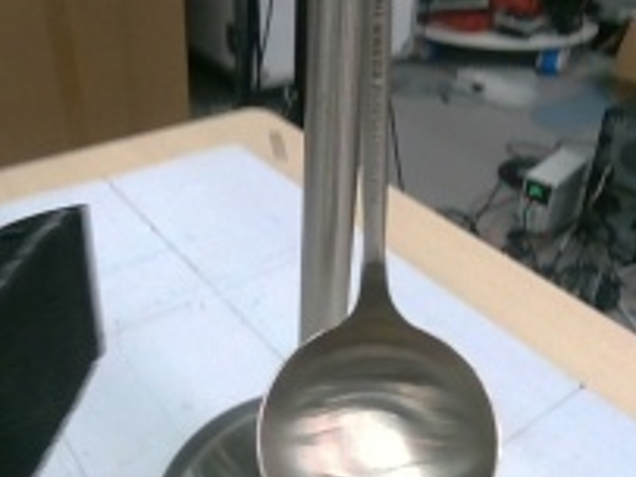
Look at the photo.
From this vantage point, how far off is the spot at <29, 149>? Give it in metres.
1.842 m
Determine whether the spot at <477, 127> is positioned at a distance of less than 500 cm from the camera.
yes
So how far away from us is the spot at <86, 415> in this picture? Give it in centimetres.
36.5 cm
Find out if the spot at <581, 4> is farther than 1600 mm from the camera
yes
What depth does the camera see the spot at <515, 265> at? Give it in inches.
19.4 in
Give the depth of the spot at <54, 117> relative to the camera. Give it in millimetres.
1836 mm
